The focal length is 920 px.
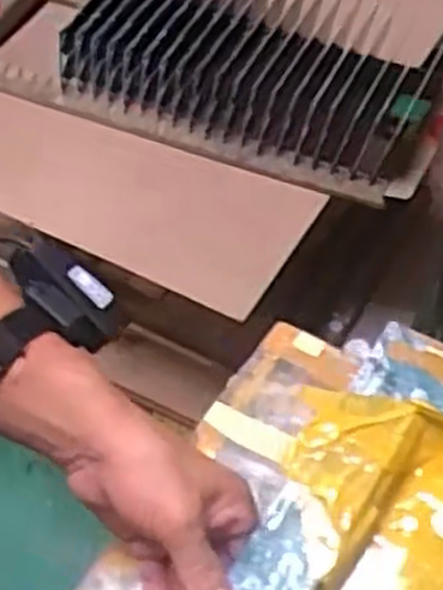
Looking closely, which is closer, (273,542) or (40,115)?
(273,542)

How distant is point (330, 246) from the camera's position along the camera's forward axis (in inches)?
45.13

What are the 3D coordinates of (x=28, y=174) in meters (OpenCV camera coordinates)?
(-0.210, -0.131, 1.008)

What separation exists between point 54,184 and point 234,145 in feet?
0.734

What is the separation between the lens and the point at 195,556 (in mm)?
488

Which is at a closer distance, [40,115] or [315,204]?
[315,204]

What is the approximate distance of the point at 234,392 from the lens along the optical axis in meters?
0.625

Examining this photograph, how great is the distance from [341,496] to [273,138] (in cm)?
43.1

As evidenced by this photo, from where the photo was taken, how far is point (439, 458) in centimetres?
54.8

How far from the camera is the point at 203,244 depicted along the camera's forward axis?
3.086 ft

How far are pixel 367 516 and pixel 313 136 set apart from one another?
1.379 ft

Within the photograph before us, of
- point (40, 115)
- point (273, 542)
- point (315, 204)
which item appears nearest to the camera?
point (273, 542)

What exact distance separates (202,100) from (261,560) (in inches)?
19.79

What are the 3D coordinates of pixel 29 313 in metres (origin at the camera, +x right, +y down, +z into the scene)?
(-0.106, 0.010, 0.515)

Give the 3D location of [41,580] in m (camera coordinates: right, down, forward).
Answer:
(-0.305, 0.485, 1.583)

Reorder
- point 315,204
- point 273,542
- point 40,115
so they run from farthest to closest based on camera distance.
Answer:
point 40,115 > point 315,204 > point 273,542

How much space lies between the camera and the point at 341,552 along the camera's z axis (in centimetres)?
50.3

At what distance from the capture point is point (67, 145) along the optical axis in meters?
0.970

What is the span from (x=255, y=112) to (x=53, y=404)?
1.436 feet

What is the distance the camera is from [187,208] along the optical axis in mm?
939

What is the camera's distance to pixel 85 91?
0.930 meters

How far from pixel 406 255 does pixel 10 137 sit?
0.490m
